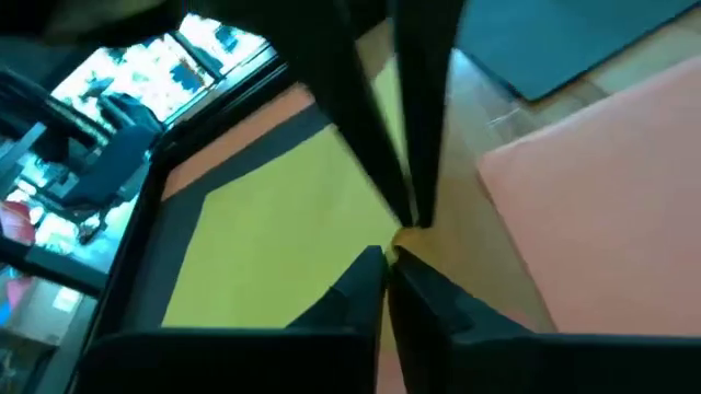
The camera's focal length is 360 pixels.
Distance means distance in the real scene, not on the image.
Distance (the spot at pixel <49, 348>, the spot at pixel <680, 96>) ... 2778 mm
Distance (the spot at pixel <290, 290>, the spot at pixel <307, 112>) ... 212 mm
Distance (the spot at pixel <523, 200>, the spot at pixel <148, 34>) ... 189 mm
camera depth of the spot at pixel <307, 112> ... 391 mm
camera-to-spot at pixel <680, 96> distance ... 181 mm
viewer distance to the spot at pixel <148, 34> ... 118 mm
